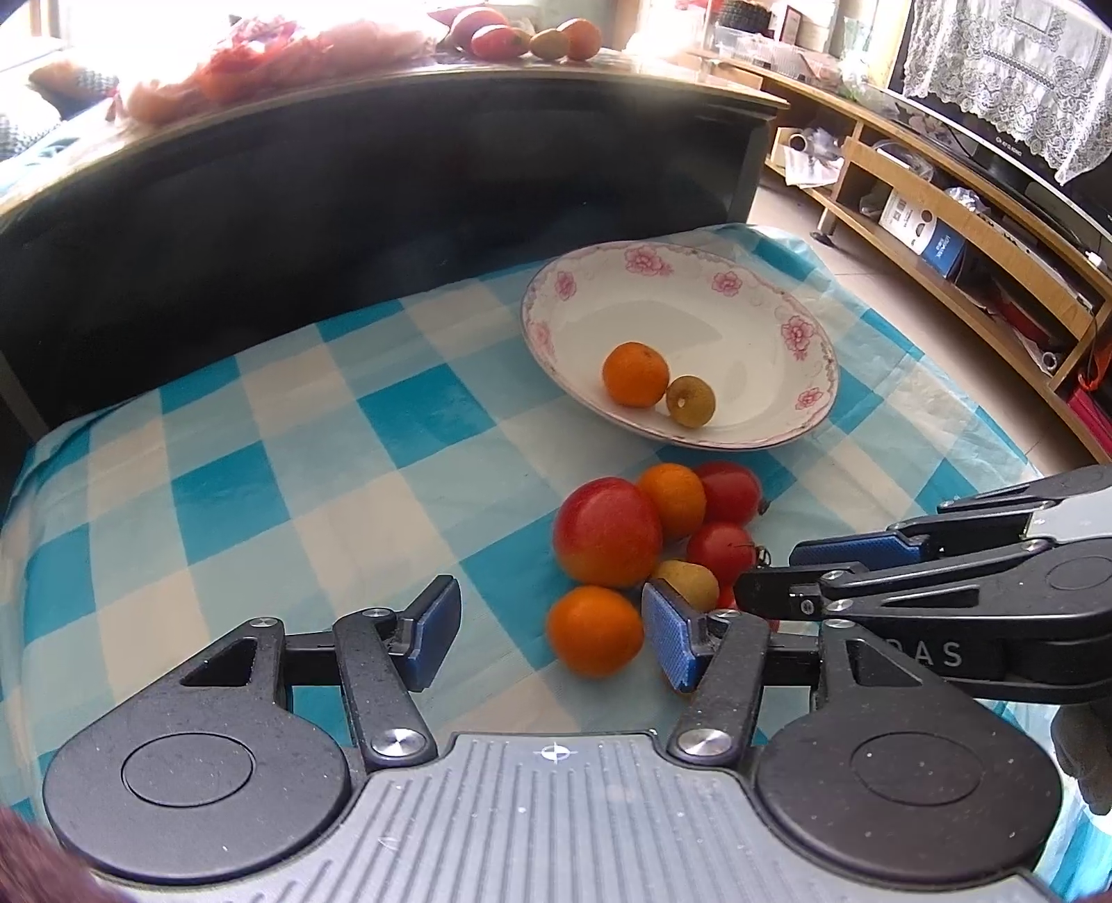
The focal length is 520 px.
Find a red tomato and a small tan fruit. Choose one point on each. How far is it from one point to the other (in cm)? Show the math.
Red tomato: at (731, 487), depth ≈ 22.0 cm
Small tan fruit: at (689, 396), depth ≈ 24.9 cm
Offset in the image plane ≈ 4.5 cm
Depth offset = 24.9 − 22.0 = 2.9 cm
Straight-line distance = √(offset in the image plane² + depth offset²) = √(4.5² + 2.9²) = 5.4 cm
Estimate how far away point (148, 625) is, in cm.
16.8
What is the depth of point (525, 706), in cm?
17.9
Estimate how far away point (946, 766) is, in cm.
4.5
